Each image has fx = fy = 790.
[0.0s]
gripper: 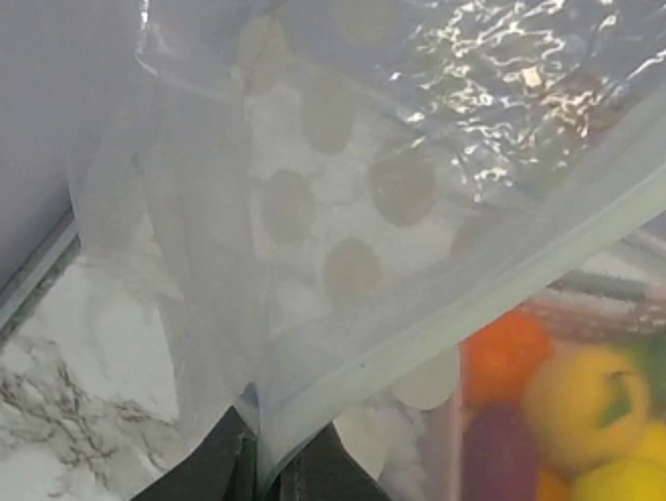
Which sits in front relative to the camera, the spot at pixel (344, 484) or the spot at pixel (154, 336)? the spot at pixel (344, 484)
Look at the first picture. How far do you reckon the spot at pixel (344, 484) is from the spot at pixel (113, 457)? ~47.2 centimeters
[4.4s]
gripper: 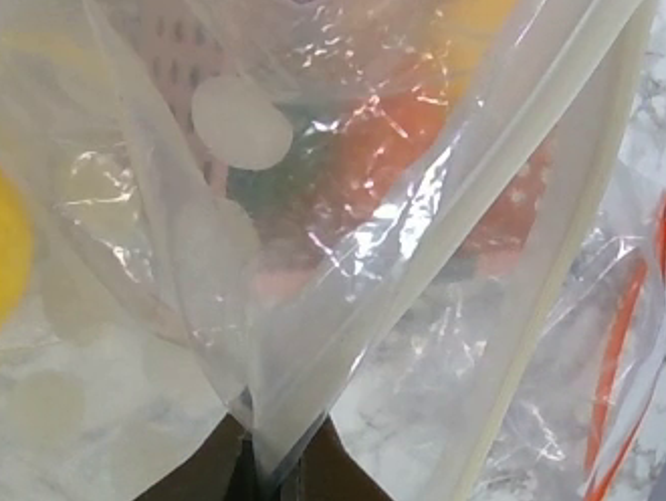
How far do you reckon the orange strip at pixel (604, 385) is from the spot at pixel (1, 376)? ~45.9 centimeters
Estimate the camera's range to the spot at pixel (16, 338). ~31.8 centimeters
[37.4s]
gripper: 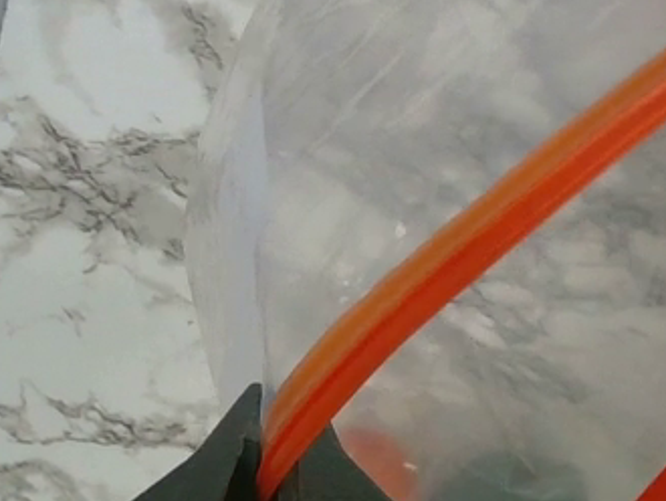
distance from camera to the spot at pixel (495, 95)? ~40.3 centimeters
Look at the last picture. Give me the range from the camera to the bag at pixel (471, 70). ~40.5 centimeters
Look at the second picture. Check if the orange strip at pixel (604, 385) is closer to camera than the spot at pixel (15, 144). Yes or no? no
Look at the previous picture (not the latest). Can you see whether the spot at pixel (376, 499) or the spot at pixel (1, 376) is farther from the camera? the spot at pixel (1, 376)
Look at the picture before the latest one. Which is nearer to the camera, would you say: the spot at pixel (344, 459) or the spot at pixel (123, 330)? the spot at pixel (344, 459)
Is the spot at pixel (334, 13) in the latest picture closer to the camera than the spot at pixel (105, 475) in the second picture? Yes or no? no
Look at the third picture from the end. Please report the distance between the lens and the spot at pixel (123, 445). ~53.2 centimeters
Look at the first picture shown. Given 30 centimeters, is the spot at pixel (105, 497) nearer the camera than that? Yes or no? no
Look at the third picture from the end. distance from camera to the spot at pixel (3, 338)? ~55.5 centimeters
